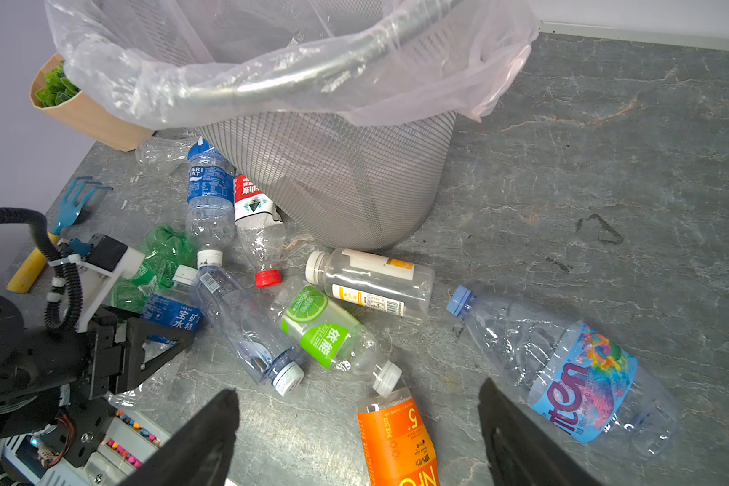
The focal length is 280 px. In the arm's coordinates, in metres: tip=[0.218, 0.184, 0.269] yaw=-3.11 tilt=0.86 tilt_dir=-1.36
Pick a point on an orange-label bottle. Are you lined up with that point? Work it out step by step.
Orange-label bottle: at (396, 441)
Where the gripper would land, going straight down: (397, 376)
Error right in the picture ≈ -0.003 m
Error up in the picture ≈ -0.050 m
Picture right, in the arm's axes = (cos(yaw), sin(yaw)) = (cos(-3.11), sin(-3.11)) = (-1.000, -0.032)
Picture up, in the arm's axes = (-sin(yaw), cos(yaw)) = (0.032, -1.000)
Move = error right * picture right + error up * picture up = -0.003 * (-1.000, -0.032) + (-0.050) * (0.032, -1.000) = (0.001, 0.050) m
Target = tip + move = (0.218, 0.184) + (0.001, 0.050) = (0.219, 0.234) m
Distance to move = sqrt(0.001^2 + 0.050^2) = 0.050 m
Lined up (within 0.02 m)? 0.050 >= 0.02, so no
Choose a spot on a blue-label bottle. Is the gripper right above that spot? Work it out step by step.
Blue-label bottle: at (171, 313)
Where the gripper would land, going straight down: (397, 376)
Error right in the picture ≈ -0.276 m
Error up in the picture ≈ 0.068 m
Picture right, in the arm's axes = (cos(yaw), sin(yaw)) = (cos(-3.11), sin(-3.11)) = (-1.000, -0.032)
Picture up, in the arm's axes = (-sin(yaw), cos(yaw)) = (0.032, -1.000)
Move = error right * picture right + error up * picture up = -0.276 * (-1.000, -0.032) + 0.068 * (0.032, -1.000) = (0.278, -0.059) m
Target = tip + move = (0.218, 0.184) + (0.278, -0.059) = (0.496, 0.125) m
Distance to move = sqrt(0.278^2 + (-0.059)^2) = 0.284 m
Lined up (within 0.02 m)? 0.284 >= 0.02, so no
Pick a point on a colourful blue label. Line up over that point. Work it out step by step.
Colourful blue label: at (580, 376)
Where the gripper would land, going straight down: (397, 376)
Error right in the picture ≈ 0.164 m
Error up in the picture ≈ 0.002 m
Picture right, in the arm's axes = (cos(yaw), sin(yaw)) = (cos(-3.11), sin(-3.11)) = (-1.000, -0.032)
Picture up, in the arm's axes = (-sin(yaw), cos(yaw)) = (0.032, -1.000)
Move = error right * picture right + error up * picture up = 0.164 * (-1.000, -0.032) + 0.002 * (0.032, -1.000) = (-0.164, -0.007) m
Target = tip + move = (0.218, 0.184) + (-0.164, -0.007) = (0.054, 0.177) m
Distance to move = sqrt((-0.164)^2 + (-0.007)^2) = 0.164 m
Lined up to begin with (within 0.02 m)? 0.164 >= 0.02, so no
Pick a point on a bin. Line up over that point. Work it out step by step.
Bin: at (334, 175)
Where the gripper would land, going straight down: (397, 376)
Error right in the picture ≈ -0.028 m
Error up in the picture ≈ 0.130 m
Picture right, in the arm's axes = (cos(yaw), sin(yaw)) = (cos(-3.11), sin(-3.11)) = (-1.000, -0.032)
Picture up, in the arm's axes = (-sin(yaw), cos(yaw)) = (0.032, -1.000)
Move = error right * picture right + error up * picture up = -0.028 * (-1.000, -0.032) + 0.130 * (0.032, -1.000) = (0.032, -0.129) m
Target = tip + move = (0.218, 0.184) + (0.032, -0.129) = (0.250, 0.055) m
Distance to move = sqrt(0.032^2 + (-0.129)^2) = 0.133 m
Lined up to begin with (within 0.02 m)? 0.133 >= 0.02, so no
